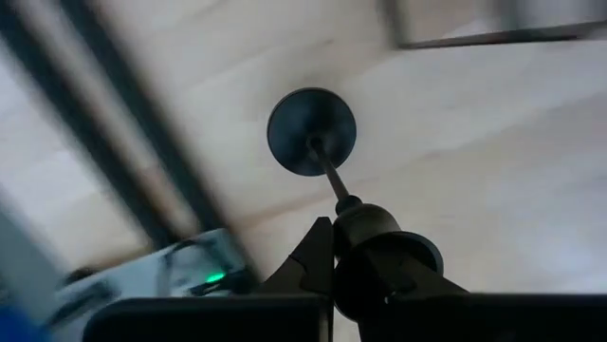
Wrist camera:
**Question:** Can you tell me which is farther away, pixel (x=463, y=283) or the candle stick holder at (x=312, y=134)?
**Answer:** Pixel (x=463, y=283)

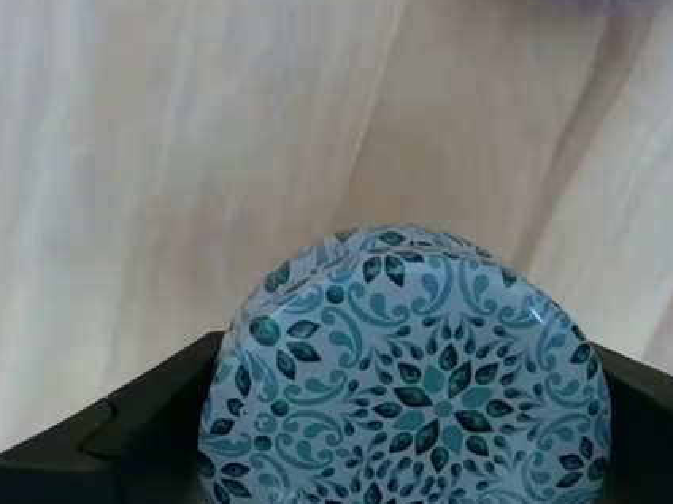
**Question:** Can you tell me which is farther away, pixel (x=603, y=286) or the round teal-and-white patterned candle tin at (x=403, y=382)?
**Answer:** Pixel (x=603, y=286)

